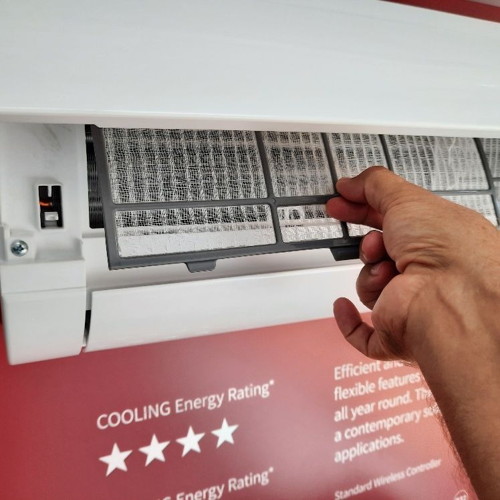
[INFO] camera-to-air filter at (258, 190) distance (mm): 594
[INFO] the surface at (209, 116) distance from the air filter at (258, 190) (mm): 120
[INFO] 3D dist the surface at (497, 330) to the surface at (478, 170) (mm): 203
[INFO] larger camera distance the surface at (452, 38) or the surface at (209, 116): surface at (452, 38)
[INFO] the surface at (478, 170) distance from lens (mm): 693
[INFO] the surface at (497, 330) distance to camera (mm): 538
